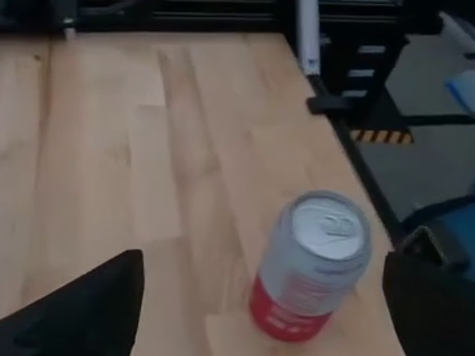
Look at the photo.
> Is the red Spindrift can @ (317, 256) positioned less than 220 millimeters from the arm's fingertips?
Yes.
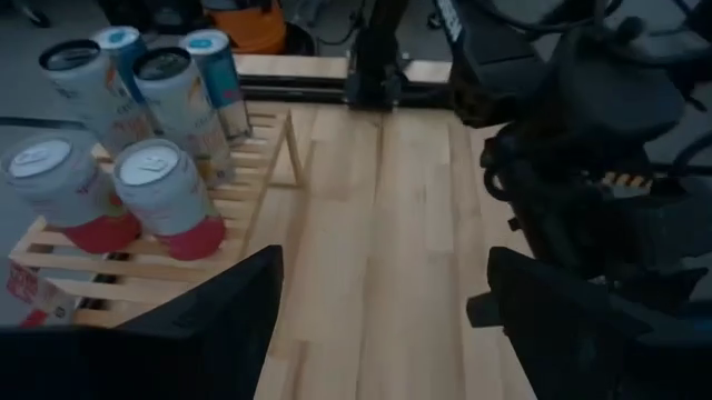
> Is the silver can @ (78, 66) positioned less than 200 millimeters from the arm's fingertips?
No.
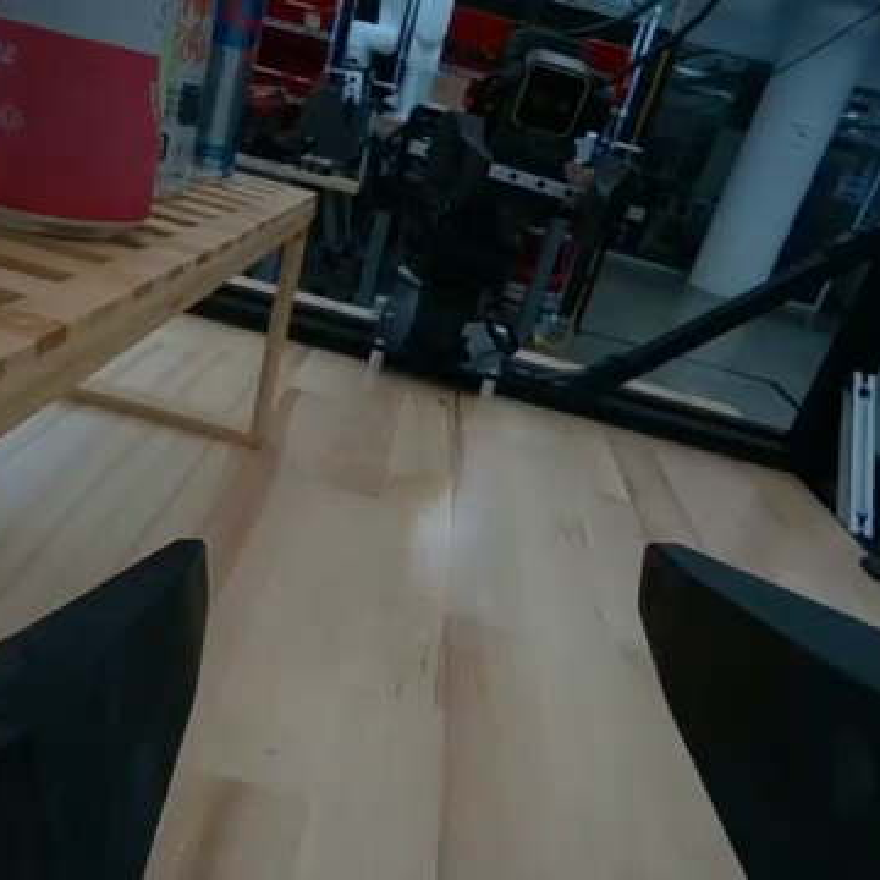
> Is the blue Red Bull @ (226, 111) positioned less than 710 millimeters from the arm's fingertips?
Yes.
